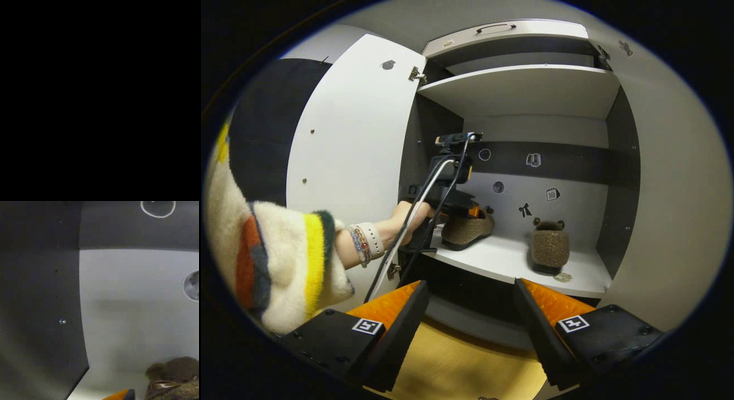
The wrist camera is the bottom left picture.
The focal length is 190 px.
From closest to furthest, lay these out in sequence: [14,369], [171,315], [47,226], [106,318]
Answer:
[14,369] < [47,226] < [171,315] < [106,318]

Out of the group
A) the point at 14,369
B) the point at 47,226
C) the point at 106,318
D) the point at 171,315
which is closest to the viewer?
the point at 14,369

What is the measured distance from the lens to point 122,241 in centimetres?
22.4

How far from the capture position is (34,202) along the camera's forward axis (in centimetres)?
14.5

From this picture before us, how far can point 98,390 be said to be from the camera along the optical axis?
0.782ft

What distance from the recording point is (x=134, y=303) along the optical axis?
0.783ft

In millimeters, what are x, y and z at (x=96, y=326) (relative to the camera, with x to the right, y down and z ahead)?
(-6, 43, 270)

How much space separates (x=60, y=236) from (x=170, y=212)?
0.137 meters

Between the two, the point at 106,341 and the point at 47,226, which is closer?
the point at 47,226

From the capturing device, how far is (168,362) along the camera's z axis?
0.781ft

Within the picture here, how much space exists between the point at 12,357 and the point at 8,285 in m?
0.067

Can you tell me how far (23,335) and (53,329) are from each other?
53 mm

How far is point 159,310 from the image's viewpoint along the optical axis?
0.228 metres

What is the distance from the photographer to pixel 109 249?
0.234m

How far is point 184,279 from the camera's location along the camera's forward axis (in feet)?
0.677

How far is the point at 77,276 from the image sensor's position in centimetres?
25.4

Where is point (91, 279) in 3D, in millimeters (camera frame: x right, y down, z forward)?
(-12, -33, 253)

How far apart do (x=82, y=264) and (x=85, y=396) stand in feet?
0.676

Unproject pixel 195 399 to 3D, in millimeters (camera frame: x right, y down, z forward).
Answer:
(63, 83, 101)

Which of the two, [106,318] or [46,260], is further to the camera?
[106,318]

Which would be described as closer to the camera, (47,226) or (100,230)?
(47,226)

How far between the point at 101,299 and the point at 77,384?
0.150 m

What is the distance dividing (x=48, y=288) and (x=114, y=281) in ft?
0.295
